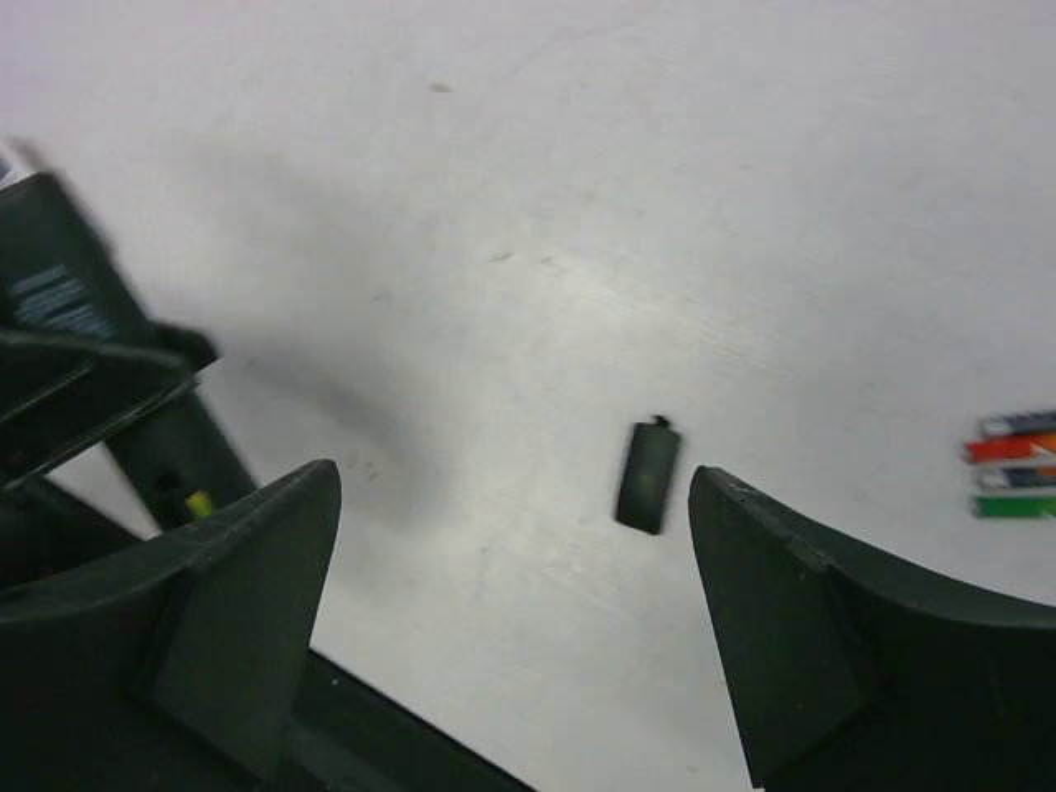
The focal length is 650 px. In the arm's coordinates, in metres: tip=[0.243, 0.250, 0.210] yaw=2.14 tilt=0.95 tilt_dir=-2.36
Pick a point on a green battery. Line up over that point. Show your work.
Green battery: at (987, 507)
Going straight down, the gripper lands at: (625, 447)
Gap right in the image ≈ 0.171 m
Gap up in the image ≈ -0.026 m
Image right, in the arm's axes = (cos(yaw), sin(yaw)) = (cos(2.14), sin(2.14)) = (-0.539, 0.842)
Image up, in the arm's axes = (-sin(yaw), cos(yaw)) = (-0.842, -0.539)
Move = gap right × image right + gap up × image up = 0.171 × (-0.539, 0.842) + (-0.026) × (-0.842, -0.539) = (-0.070, 0.158) m
Target = tip + move = (0.243, 0.250) + (-0.070, 0.158) = (0.173, 0.408) m
Distance to move = √((-0.070)² + 0.158²) = 0.173 m
Lined up already (within 0.02 m)? 0.173 ≥ 0.02, so no
